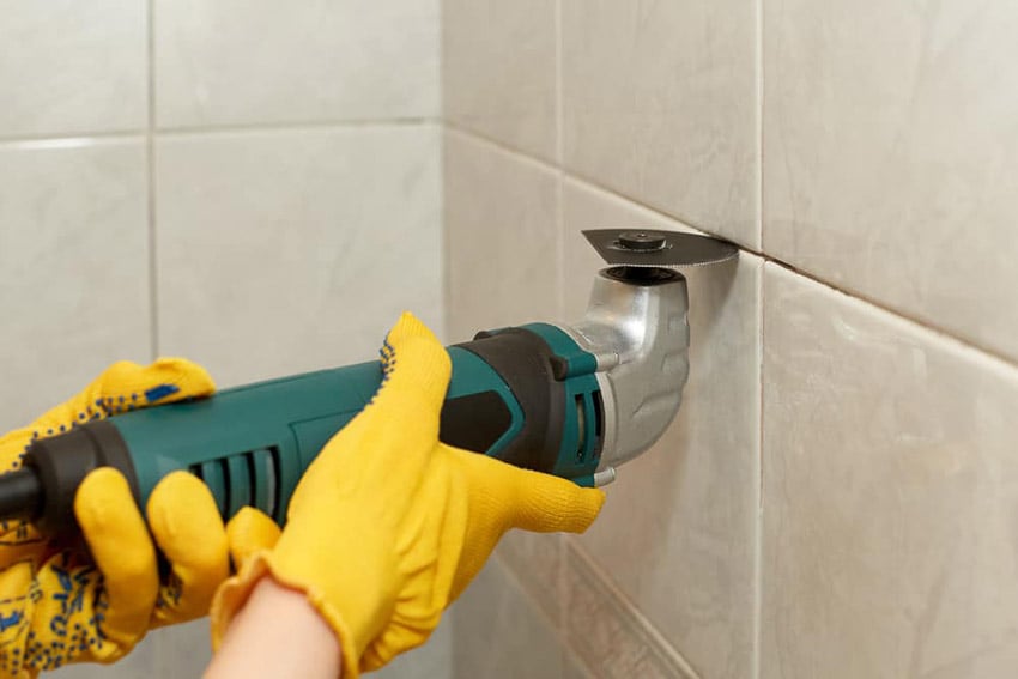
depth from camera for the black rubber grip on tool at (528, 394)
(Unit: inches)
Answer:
Approximately 37.4 in
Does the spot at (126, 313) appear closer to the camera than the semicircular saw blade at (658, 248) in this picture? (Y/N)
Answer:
N
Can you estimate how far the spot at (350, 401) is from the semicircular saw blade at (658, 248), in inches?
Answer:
Approximately 7.1 in
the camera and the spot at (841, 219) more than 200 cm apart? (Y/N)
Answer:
N
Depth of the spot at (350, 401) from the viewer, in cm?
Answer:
Approximately 92.1 cm
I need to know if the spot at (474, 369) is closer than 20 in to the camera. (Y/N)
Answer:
N
